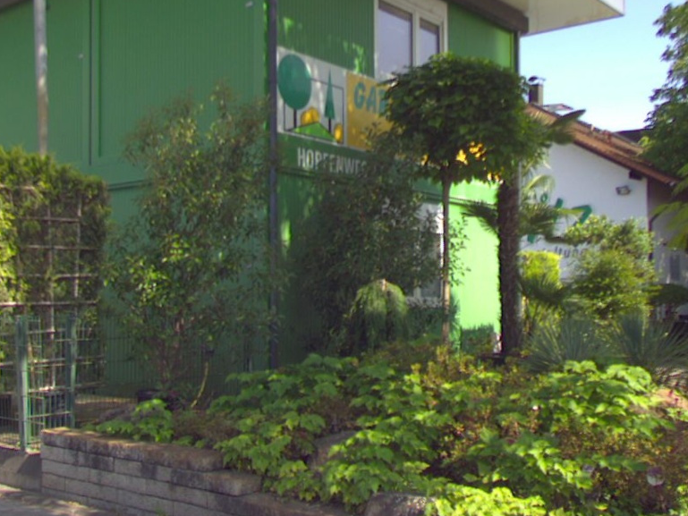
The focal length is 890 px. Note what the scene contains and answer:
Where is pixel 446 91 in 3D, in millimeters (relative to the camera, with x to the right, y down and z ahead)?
(1101, -1759, 9960)

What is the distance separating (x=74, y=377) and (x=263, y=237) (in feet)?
6.79

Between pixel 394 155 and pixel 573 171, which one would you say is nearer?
pixel 394 155

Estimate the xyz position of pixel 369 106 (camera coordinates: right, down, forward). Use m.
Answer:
(0.30, -1.82, 11.19)

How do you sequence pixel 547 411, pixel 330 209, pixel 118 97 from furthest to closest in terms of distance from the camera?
1. pixel 118 97
2. pixel 330 209
3. pixel 547 411

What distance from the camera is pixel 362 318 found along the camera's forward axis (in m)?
8.98

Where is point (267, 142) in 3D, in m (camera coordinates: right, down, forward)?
(-0.69, -1.00, 7.96)

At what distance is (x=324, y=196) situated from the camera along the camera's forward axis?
9.03 m

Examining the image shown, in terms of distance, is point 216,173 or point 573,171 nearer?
point 216,173

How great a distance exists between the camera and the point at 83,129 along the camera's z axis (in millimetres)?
11371

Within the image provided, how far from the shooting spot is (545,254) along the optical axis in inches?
498

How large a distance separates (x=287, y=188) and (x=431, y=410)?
4.34 metres

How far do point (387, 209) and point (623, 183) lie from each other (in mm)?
21184

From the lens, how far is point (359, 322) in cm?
926

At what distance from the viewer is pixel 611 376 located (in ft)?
20.4

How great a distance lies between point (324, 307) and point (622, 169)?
2149 centimetres

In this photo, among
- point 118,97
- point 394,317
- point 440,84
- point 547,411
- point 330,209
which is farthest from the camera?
point 118,97

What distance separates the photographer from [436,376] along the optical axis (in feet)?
20.8

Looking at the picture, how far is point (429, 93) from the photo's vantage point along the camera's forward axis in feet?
32.8

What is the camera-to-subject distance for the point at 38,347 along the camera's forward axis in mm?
7518

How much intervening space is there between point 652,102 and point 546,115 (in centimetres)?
2420

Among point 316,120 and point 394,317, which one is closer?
point 394,317

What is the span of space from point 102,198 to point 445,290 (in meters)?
4.14
